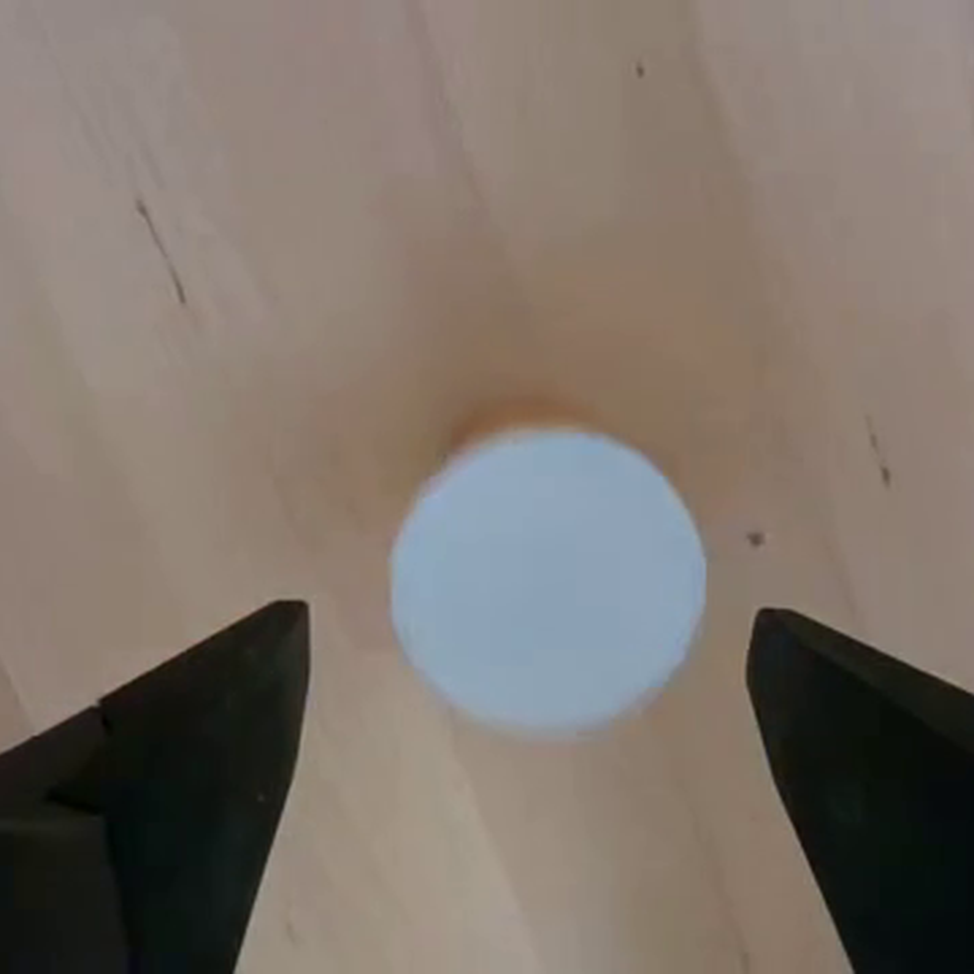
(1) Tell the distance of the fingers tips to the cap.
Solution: 13 millimetres
